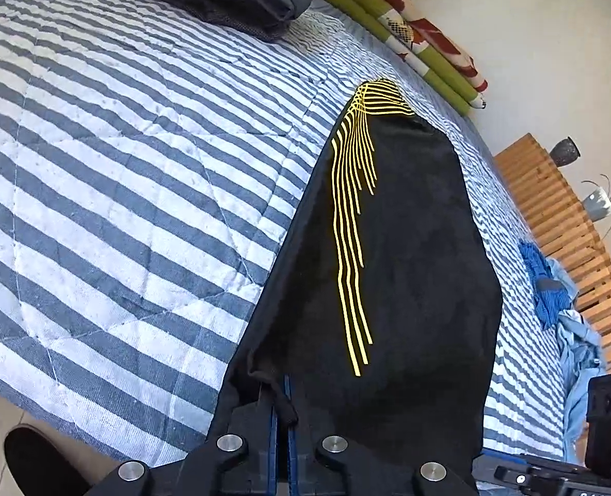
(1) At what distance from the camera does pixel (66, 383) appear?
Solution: approx. 3.5 in
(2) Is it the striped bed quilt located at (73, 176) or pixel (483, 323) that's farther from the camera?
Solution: pixel (483, 323)
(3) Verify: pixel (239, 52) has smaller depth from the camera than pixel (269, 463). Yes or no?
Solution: no
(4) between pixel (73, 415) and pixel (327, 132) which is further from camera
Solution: pixel (327, 132)
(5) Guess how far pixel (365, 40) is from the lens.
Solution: approx. 38.2 in
